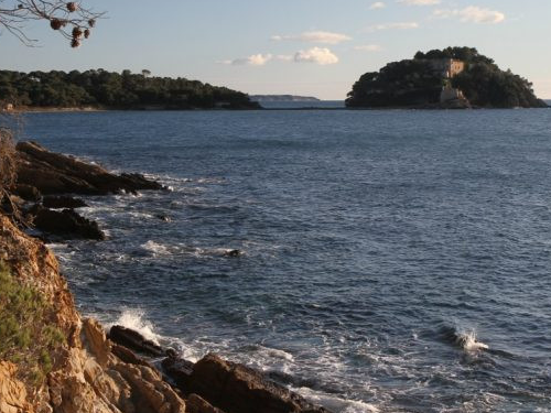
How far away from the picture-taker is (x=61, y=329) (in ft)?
41.4

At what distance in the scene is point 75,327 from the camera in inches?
522

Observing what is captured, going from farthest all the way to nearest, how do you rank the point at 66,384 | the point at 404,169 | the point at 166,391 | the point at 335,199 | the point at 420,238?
the point at 404,169
the point at 335,199
the point at 420,238
the point at 166,391
the point at 66,384

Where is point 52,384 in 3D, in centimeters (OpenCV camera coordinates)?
(-312, 250, 1077)

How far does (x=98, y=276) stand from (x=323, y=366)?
11.6 m

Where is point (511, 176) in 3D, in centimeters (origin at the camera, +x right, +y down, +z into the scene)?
(1886, -237, 5918)

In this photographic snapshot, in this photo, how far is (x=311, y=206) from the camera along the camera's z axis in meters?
44.8

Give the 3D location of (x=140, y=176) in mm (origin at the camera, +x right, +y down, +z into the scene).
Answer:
(-9249, -2050, 52290)

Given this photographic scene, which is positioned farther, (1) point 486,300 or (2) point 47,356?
(1) point 486,300

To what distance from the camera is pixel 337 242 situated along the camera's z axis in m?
34.3

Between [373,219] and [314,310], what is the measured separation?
1639cm

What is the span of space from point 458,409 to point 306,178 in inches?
1627

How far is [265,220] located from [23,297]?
27787 millimetres

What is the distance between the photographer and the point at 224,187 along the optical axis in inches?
2079

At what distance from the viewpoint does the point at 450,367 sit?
1969 cm

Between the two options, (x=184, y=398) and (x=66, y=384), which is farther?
(x=184, y=398)

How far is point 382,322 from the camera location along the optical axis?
23.2m

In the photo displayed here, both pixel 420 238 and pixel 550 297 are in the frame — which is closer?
pixel 550 297

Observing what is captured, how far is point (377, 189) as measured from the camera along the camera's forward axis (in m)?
52.0

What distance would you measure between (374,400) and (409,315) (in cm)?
662

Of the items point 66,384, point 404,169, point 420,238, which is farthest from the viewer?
point 404,169

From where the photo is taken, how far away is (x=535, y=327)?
74.5ft

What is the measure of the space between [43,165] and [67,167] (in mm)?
2067
